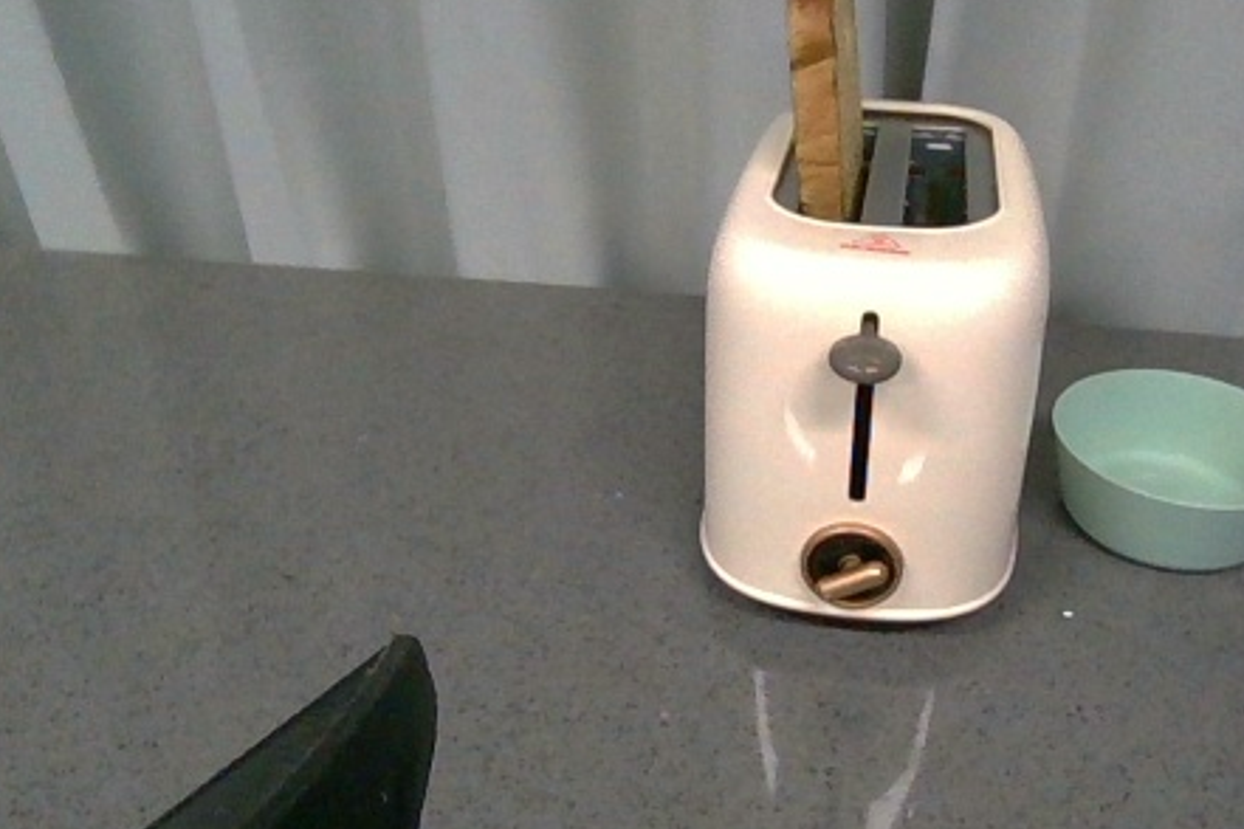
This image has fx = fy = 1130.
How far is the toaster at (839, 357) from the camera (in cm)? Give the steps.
Actual size ≈ 12.0 cm
Endpoints: (705, 346), (1037, 374)
Size in the image = √((1037 − 705)² + (374 − 346)²) = 333 px
Depth = focal length × actual size / size in the image = 1130 × 12.0 / 333 = 40.7 cm
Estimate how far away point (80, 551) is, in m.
0.502
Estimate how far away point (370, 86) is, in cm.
70.4
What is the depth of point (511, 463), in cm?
56.8
